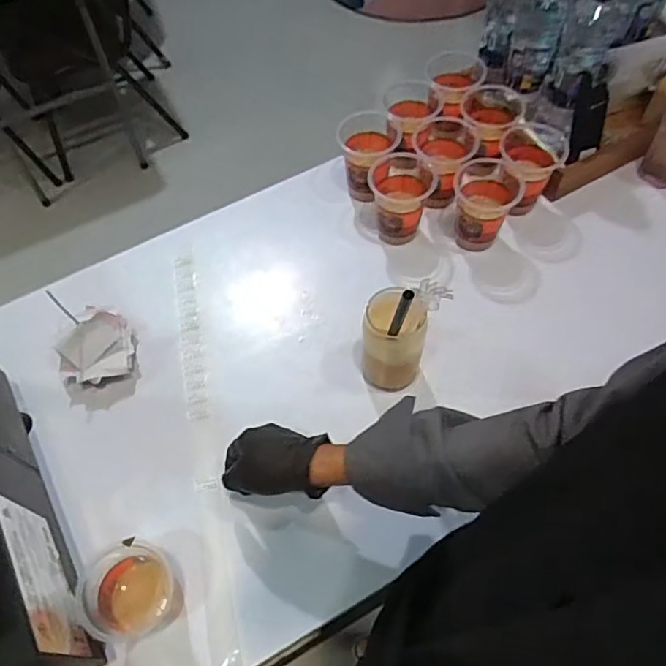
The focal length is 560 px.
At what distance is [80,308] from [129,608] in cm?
41.0

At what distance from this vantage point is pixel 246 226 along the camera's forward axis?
0.855m

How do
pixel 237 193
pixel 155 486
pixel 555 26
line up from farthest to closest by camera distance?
pixel 237 193, pixel 555 26, pixel 155 486

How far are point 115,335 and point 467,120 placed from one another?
22.43 inches

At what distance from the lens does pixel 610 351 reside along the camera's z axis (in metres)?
0.736

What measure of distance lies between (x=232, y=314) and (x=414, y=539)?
38.9 cm

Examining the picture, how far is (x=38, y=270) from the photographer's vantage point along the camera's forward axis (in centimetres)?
220.5

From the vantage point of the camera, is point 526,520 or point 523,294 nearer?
point 526,520

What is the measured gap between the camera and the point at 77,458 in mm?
666

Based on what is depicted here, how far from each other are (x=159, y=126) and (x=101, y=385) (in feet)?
5.737

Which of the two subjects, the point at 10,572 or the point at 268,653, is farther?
the point at 268,653

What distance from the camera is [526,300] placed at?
786 millimetres

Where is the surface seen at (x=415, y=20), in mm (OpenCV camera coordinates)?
(330, -1239, 2442)

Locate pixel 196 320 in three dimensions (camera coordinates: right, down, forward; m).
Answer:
(-0.191, -0.012, 0.780)

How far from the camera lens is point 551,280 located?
0.798 meters

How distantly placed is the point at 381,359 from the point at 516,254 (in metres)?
0.295

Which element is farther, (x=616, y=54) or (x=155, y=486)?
(x=616, y=54)

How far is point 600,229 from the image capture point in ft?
2.713

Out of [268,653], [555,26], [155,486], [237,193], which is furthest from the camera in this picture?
[237,193]

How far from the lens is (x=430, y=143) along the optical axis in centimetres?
84.1

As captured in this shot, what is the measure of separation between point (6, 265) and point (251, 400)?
1.830 metres

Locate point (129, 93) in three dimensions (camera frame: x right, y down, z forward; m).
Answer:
(-0.723, -0.827, 2.075)

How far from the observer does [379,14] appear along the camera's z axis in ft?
8.103
